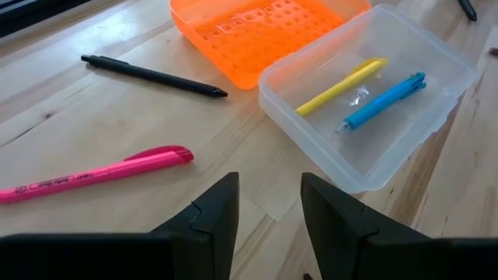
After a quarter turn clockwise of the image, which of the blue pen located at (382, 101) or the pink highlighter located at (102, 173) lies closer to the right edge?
the blue pen
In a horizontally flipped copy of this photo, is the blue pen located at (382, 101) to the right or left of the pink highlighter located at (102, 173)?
left
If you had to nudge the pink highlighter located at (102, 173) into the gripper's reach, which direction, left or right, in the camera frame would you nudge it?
right
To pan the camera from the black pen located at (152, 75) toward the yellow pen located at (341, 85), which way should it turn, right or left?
right
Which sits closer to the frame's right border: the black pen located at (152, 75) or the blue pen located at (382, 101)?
the blue pen
